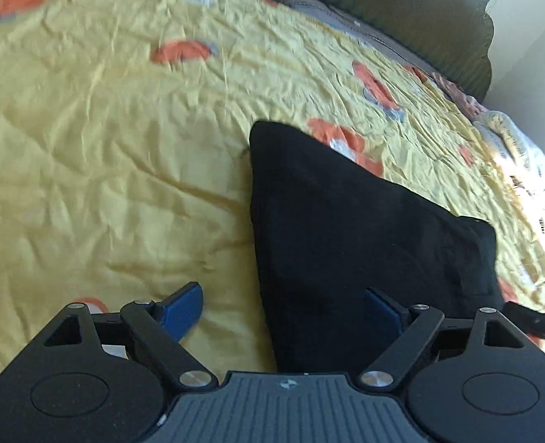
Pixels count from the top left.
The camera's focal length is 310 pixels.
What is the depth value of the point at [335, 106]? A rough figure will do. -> 36 centimetres
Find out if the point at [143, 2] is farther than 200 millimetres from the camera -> Yes
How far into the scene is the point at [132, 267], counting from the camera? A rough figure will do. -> 14 centimetres
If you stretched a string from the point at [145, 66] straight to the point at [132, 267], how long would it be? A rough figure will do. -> 20 centimetres
